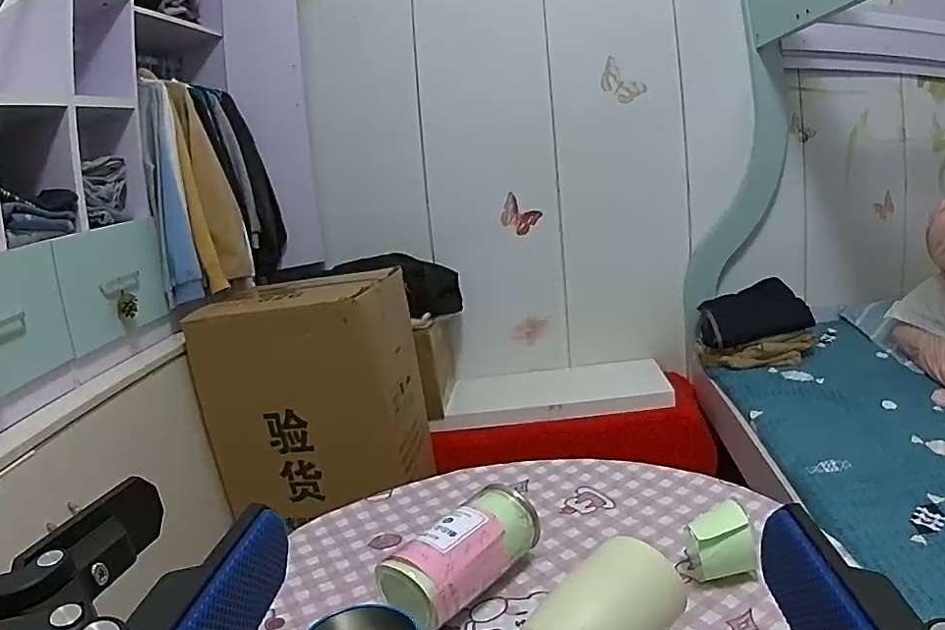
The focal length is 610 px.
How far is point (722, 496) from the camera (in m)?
0.56
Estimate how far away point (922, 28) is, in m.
1.22
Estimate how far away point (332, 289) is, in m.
1.24
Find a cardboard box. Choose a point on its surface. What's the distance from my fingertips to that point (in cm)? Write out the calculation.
Where the fingertips would meet: at (529, 505), depth: about 12.9 cm
Cardboard box: at (433, 333), depth: about 164.5 cm
Ahead = object depth - fingertip depth = 164.5 - 12.9 = 151.6 cm
Right of the fingertips: about -25.1 cm
Down from the fingertips: about -5.1 cm
Total distance = sqrt(ahead^2 + right^2 + down^2) = sqrt(151.6^2 + (-25.1)^2 + (-5.1)^2) = 153.7 cm
